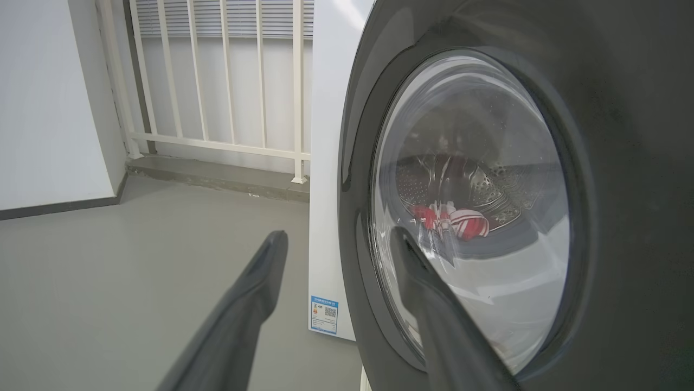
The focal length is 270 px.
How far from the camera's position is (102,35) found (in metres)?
1.085

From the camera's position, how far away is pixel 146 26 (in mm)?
1117

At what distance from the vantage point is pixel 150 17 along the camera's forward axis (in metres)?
1.097

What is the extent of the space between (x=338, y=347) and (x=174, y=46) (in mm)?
1349

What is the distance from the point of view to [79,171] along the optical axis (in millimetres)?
988

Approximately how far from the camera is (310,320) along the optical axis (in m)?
0.588

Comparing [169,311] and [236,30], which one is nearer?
[169,311]

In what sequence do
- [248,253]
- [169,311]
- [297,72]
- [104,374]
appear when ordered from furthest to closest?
1. [297,72]
2. [248,253]
3. [169,311]
4. [104,374]

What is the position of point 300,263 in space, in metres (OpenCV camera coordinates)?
(-0.142, 0.235, 0.841)

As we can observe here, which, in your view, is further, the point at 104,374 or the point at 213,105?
the point at 213,105

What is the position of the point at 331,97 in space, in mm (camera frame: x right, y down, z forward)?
(-21, -138, 402)

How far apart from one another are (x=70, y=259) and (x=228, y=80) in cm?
85.4

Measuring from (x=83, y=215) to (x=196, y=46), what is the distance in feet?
2.664

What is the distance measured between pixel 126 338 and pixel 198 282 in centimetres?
19.9

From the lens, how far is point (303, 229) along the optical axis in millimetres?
1015

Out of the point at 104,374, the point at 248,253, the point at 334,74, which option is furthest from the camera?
the point at 248,253

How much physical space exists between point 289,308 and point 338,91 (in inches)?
21.46

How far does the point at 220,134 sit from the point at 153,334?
0.939 m

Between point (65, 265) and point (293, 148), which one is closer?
point (65, 265)

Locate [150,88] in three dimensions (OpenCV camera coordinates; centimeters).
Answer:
(-93.2, -48.2, 124.1)

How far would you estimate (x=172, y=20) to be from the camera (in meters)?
1.091

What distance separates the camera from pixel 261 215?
43.02 inches

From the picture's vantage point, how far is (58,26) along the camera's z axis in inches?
31.91
